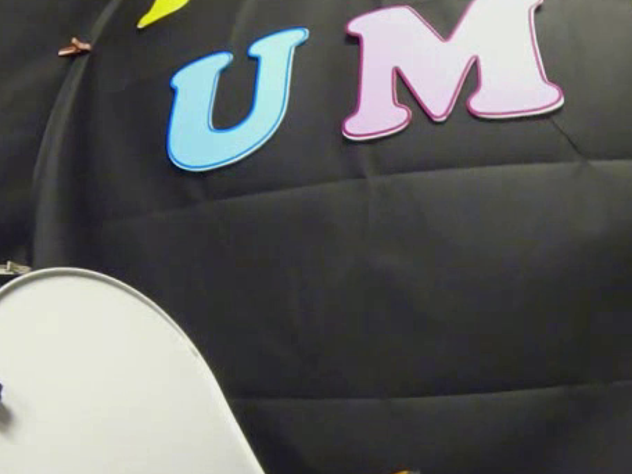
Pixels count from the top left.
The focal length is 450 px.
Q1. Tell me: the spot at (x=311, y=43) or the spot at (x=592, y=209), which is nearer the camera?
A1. The spot at (x=592, y=209) is closer to the camera.

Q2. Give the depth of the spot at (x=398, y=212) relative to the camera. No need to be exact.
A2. That's 67cm.

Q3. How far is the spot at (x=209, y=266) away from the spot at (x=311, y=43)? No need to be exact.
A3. Roughly 49cm.

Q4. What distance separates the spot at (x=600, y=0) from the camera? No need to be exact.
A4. Close to 59cm.

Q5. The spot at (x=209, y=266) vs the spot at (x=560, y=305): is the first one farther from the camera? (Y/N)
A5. Y

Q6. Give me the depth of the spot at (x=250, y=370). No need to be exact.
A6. Roughly 74cm from the viewpoint.

